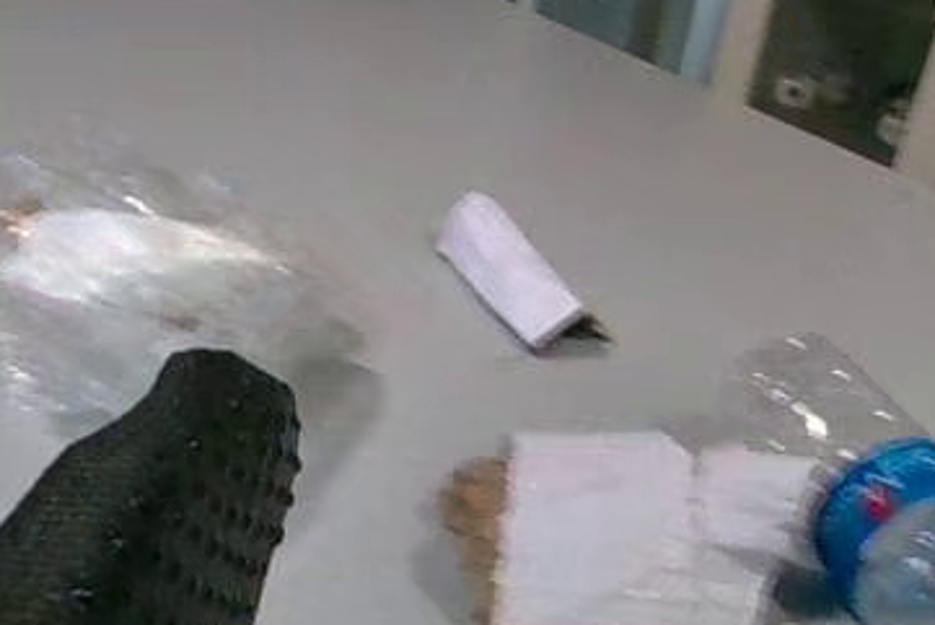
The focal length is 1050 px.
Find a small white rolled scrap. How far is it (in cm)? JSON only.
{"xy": [503, 268], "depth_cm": 42.5}
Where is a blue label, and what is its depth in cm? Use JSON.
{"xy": [907, 525], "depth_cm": 26.1}
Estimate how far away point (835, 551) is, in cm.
27.9
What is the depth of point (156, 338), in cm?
28.4
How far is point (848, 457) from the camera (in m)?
0.300
